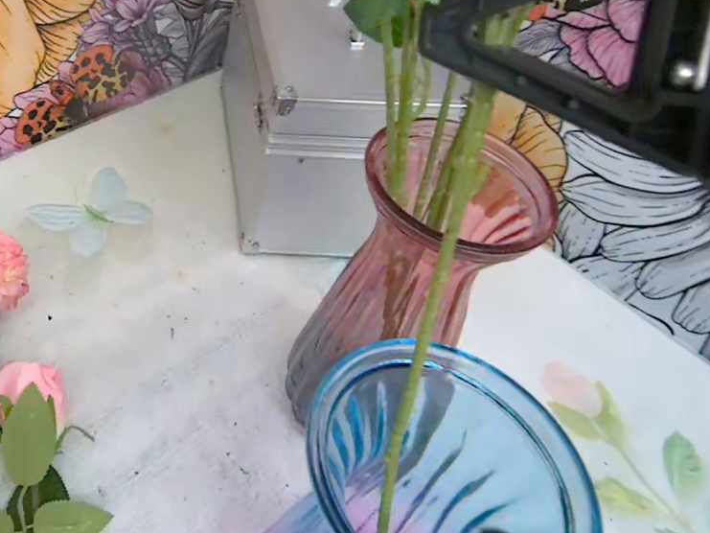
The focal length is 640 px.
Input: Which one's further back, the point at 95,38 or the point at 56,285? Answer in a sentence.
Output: Looking at the point at 95,38 and the point at 56,285, the one further back is the point at 95,38.
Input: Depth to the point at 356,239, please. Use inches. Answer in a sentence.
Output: The range from the camera to the point at 356,239 is 23.9 in.
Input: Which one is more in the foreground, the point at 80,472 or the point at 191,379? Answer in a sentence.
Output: The nearer to the camera, of the point at 80,472 and the point at 191,379, is the point at 80,472.
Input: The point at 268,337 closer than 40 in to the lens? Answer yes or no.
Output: yes
